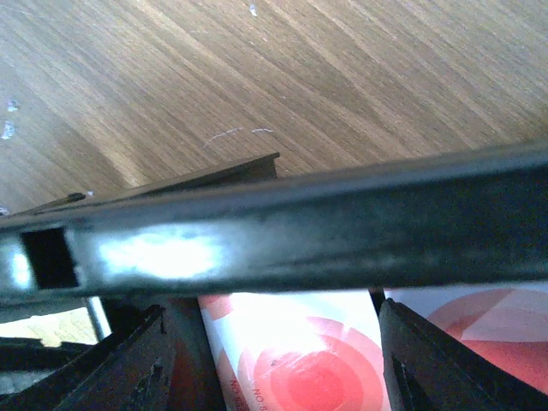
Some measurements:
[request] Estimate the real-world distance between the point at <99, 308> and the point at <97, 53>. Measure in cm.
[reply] About 8.6 cm
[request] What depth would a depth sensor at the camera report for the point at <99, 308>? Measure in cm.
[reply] About 8.7 cm
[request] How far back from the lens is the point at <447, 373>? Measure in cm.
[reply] About 6.3 cm
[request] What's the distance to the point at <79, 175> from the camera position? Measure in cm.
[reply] About 13.0 cm
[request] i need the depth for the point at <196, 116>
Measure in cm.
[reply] About 11.1 cm
